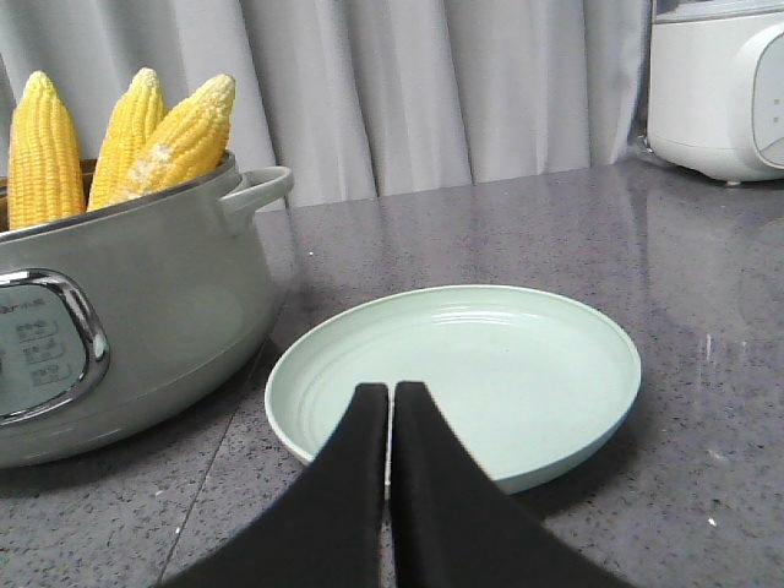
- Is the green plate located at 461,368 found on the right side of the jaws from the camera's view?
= yes
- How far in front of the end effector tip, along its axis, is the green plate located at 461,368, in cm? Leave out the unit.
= 22
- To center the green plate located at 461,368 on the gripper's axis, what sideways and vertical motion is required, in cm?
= 4 right, 11 down
